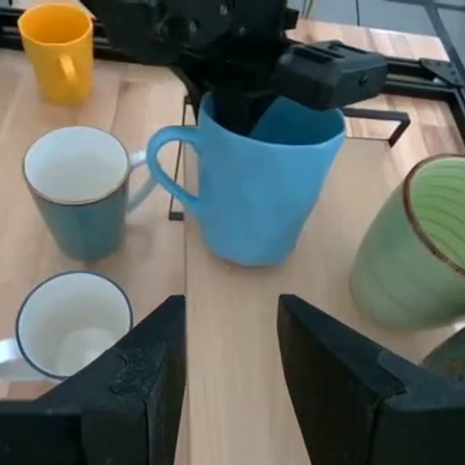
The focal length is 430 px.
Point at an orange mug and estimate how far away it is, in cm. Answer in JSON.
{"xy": [56, 24], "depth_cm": 54.2}
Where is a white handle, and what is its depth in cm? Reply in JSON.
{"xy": [7, 365], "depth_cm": 31.0}
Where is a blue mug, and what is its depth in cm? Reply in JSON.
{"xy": [261, 170], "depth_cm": 23.8}
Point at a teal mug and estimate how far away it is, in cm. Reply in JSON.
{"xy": [79, 165], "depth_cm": 38.4}
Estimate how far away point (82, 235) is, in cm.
41.1
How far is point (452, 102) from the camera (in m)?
0.676
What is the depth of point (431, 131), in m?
0.644
